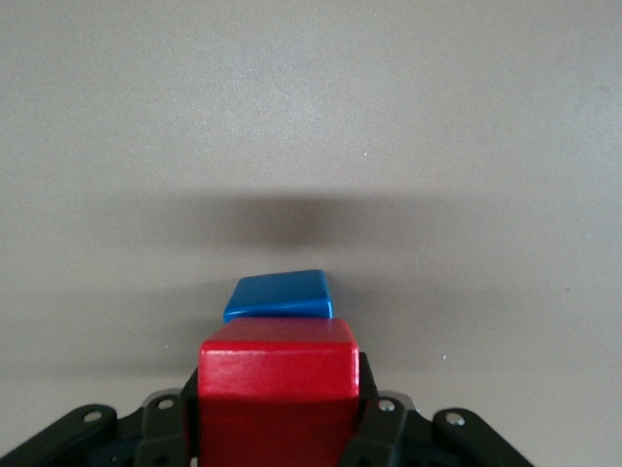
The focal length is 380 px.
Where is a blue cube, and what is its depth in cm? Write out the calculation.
Location: (280, 297)
Edge pixels: (229, 297), (329, 294)
Apparent size = sqrt((329 - 229)^2 + (297 - 294)^2) = 100 px
Physical size ≈ 4.9 cm
Depth = focal length * physical size / apparent size = 380 * 4.9 / 100 = 18.6 cm
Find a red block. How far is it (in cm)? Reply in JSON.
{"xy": [279, 384], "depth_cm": 11.6}
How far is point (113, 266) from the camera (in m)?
0.209
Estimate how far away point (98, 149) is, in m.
0.197
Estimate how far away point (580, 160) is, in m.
0.212
